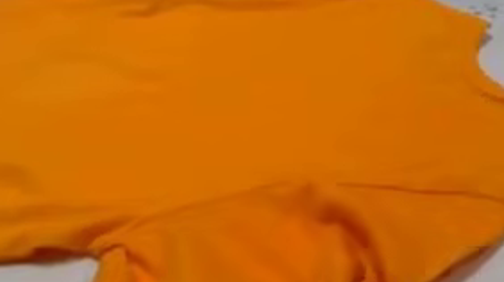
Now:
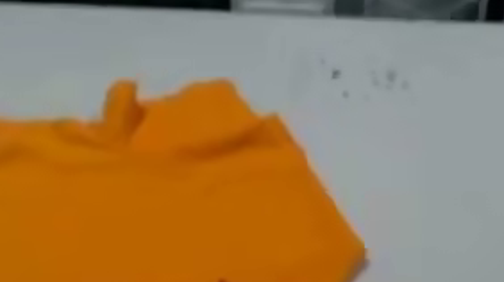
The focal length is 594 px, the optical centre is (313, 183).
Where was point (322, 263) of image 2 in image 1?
[500, 163]
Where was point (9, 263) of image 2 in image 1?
[137, 181]
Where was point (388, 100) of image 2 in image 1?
[500, 29]
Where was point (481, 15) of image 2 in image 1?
out of view
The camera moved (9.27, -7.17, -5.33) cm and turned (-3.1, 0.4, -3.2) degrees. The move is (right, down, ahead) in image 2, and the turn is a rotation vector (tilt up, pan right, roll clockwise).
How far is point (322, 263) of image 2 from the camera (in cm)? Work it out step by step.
In image 1: (500, 163)
Lens distortion: small
Corrected for the turn = (500, 163) rotated by (3.1, -0.4, 3.2) degrees = (498, 141)
Parallax in x = 498 - 322 = 176 px
Pixels from centre = 498 - 313 = 185 px
Depth = (focal length * move right - pixels from centre * move ahead) / parallax = (594 * 9.27 - 185 * (-5.33)) / 176 = (5506.38 - (-986.05)) / 176 = 6492.43 / 176 = 36.9 cm
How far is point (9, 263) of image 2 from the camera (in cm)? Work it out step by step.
In image 1: (137, 181)
Lens distortion: small
Corrected for the turn = (137, 181) rotated by (3.1, -0.4, 3.2) degrees = (133, 139)
Parallax in x = 133 - 9 = 124 px
Pixels from centre = 133 - 313 = -180 px
Depth = (focal length * move right - pixels from centre * move ahead) / parallax = (594 * 9.27 - (-180) * (-5.33)) / 124 = (5506.38 - 959.4) / 124 = 4546.98 / 124 = 36.7 cm
